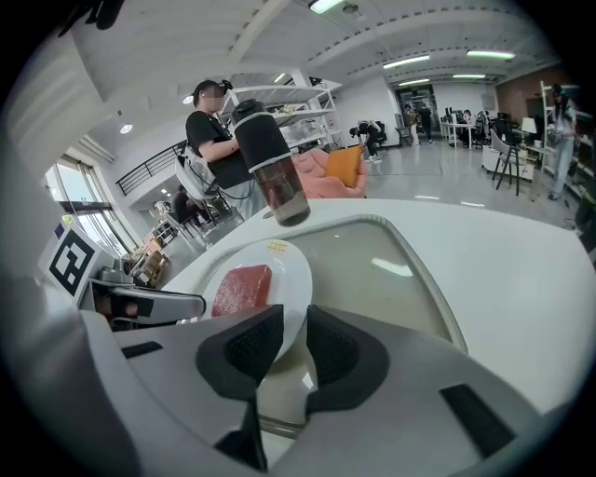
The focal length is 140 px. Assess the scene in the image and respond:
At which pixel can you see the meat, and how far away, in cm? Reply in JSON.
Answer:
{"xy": [244, 289], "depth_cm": 13.4}

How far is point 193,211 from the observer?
2755mm

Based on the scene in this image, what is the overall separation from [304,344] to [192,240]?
3410 mm

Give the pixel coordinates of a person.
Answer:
[209, 140]

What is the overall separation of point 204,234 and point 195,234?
64.5cm

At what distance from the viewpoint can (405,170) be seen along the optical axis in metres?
2.286

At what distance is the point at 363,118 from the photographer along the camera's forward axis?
3892 mm

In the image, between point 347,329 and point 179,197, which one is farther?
point 179,197

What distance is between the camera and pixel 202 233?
2.721 meters

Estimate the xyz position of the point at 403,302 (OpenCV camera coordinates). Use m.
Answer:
(0.094, 0.060, 0.101)

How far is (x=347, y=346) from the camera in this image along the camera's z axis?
0.062 metres

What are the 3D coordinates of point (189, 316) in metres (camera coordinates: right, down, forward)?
(-0.124, 0.093, 0.124)

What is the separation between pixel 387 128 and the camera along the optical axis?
12.128 ft

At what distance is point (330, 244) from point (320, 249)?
16 millimetres

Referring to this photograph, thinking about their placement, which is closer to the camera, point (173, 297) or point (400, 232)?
point (173, 297)

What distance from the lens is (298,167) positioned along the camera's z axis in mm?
1435

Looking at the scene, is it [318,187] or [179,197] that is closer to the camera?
[318,187]

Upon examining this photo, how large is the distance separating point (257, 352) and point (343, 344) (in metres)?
0.052

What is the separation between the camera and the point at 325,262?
0.591ft
